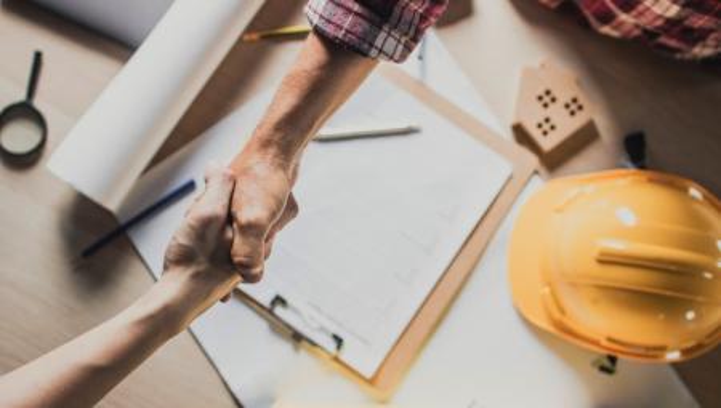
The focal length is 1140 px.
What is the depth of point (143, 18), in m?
1.21
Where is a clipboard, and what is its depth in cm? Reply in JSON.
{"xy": [447, 277], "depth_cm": 120.0}
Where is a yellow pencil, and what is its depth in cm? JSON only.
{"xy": [276, 32], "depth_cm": 122.8}
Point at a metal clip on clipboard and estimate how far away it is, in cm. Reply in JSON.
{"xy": [303, 317], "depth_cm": 118.4}
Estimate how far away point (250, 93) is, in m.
1.23
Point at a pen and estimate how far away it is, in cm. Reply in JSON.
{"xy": [141, 216], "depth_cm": 119.7}
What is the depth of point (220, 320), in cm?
118.6
